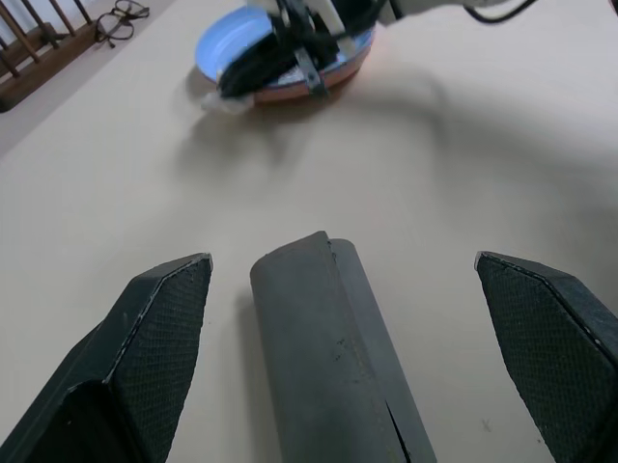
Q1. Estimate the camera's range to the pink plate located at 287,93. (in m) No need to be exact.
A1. 0.34 m from the camera.

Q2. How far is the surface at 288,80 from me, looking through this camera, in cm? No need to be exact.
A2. The depth is 33 cm.

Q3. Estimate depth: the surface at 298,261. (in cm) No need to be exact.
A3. About 20 cm.

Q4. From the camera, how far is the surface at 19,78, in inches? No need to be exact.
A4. The surface at 19,78 sits about 19 in away.

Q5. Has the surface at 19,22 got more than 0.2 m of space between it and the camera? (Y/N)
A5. Y

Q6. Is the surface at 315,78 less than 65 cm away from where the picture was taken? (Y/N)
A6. Y

